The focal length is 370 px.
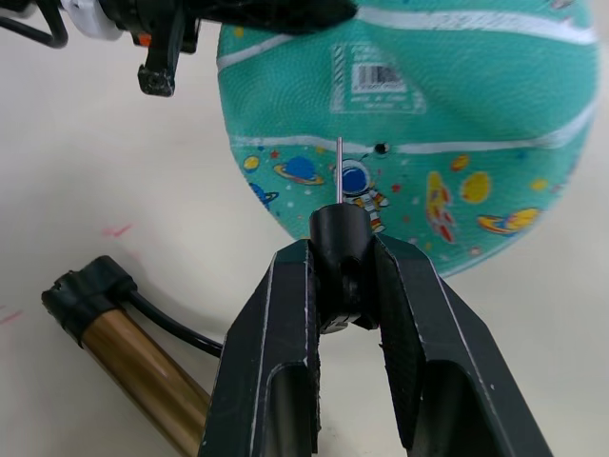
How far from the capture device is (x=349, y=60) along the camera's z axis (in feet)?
0.52

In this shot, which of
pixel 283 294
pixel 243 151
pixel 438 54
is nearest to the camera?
pixel 283 294

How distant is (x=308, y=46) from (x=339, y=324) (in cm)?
12.5

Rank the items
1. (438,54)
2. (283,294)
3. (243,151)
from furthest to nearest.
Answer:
(243,151), (438,54), (283,294)

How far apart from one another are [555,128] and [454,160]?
0.04 metres

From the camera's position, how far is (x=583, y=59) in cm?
12.2

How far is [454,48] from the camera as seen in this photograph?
13.0cm

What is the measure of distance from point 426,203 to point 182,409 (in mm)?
152

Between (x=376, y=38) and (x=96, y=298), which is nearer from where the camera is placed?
(x=376, y=38)

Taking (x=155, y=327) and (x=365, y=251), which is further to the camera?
(x=155, y=327)

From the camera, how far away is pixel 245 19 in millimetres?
157

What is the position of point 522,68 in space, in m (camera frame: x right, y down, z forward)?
(0.073, -0.053, 0.124)

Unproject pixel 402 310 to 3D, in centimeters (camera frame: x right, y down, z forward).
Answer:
(1.8, 1.6, 6.9)

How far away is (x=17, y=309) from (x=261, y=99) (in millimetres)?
214

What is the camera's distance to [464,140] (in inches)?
5.81

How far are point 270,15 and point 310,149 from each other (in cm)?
6.0

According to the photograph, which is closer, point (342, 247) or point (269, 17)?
point (342, 247)

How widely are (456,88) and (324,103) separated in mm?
59

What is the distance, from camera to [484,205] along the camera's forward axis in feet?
0.49

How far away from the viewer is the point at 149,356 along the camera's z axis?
0.629 feet

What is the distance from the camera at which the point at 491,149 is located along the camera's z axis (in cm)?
14.2

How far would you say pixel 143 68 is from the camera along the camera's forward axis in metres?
0.15

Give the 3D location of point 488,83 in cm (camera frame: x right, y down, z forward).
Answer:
(6.4, -5.0, 12.9)
